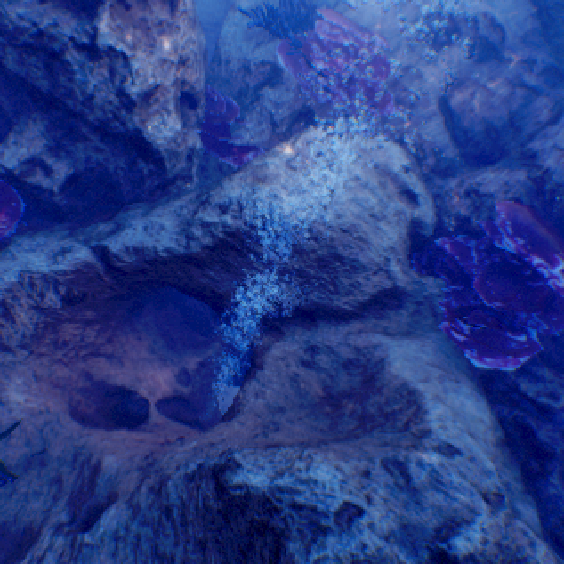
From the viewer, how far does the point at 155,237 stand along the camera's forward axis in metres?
4.74

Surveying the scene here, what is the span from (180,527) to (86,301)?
2256 millimetres

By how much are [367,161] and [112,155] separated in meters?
2.31

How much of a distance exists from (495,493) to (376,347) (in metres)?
1.43

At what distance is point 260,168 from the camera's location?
15.8 feet

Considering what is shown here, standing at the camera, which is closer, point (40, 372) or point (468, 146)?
point (40, 372)

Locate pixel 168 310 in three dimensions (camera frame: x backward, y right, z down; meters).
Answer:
(-6.50, -1.33, 0.33)

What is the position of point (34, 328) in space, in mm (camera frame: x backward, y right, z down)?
(-4883, -2183, 405)

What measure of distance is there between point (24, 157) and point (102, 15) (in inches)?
57.5

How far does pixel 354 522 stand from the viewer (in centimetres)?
328

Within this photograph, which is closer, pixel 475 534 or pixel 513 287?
pixel 475 534

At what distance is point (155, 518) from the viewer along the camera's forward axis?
3726mm

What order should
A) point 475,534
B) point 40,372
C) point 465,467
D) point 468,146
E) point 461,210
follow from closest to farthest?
point 475,534
point 465,467
point 40,372
point 461,210
point 468,146

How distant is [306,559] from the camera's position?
10.4ft

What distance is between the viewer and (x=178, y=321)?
6629mm

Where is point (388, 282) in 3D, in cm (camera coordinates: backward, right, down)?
(-503, 92, 0)

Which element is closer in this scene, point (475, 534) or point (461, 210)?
point (475, 534)

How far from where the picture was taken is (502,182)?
5.86 metres

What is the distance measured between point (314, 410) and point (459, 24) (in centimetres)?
486

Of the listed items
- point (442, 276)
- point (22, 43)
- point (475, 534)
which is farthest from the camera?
point (442, 276)

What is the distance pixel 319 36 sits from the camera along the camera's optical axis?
19.7 feet

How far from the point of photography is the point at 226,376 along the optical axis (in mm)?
7083

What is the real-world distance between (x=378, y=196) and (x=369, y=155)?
19.9 inches
